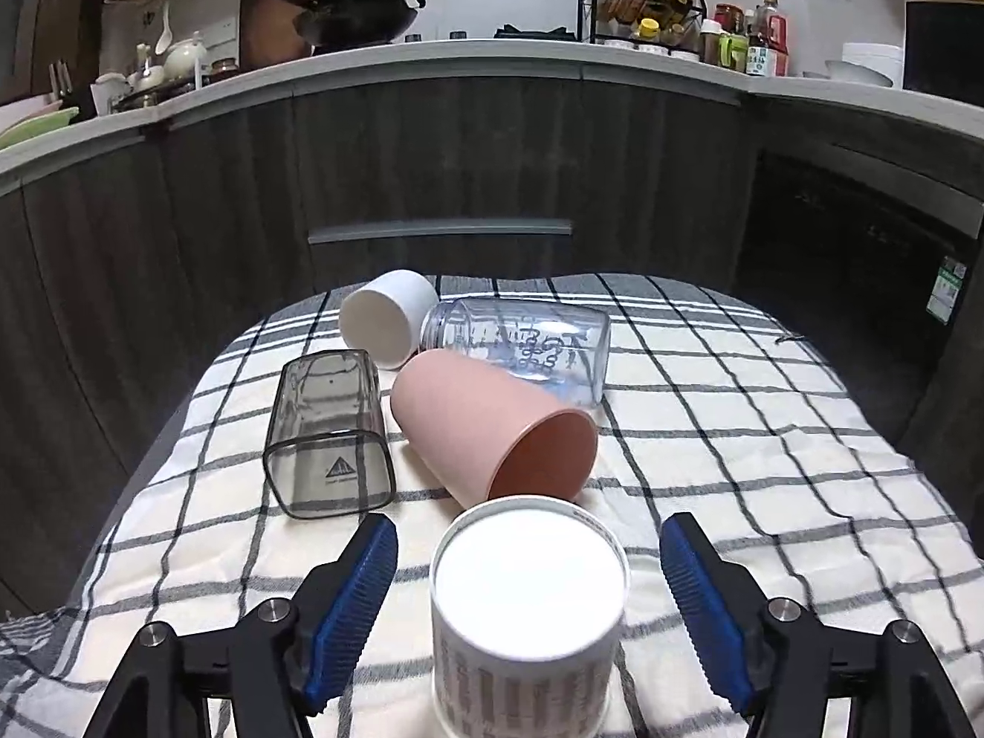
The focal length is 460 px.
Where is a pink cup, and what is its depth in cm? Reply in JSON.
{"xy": [486, 432], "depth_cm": 20.0}
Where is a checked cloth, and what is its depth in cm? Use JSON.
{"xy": [725, 418], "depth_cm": 31.8}
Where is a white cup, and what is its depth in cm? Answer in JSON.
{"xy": [383, 314], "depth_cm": 32.8}
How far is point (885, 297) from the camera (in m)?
0.524
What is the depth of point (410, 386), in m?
0.247
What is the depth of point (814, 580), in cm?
20.1
